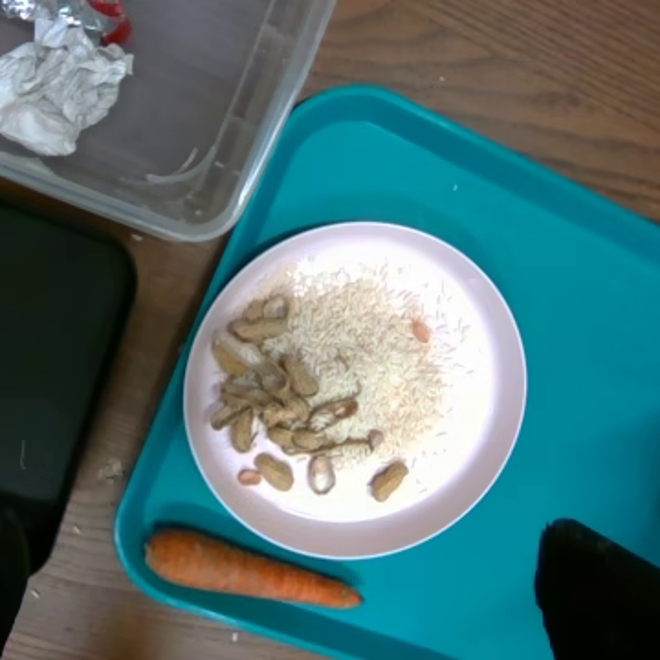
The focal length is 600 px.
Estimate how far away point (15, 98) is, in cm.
25.9
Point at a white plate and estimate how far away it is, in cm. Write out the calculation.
Position in the image: (352, 528)
Edges: (231, 514), (478, 267)
Apparent span = √((478 - 231)² + (514 - 267)²) = 349 px
Physical span ≈ 18.7 cm
Distance = focal length × physical span / apparent span = 600 × 18.7 / 349 = 32.1 cm
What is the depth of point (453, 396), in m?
0.34
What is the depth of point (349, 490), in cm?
34.2
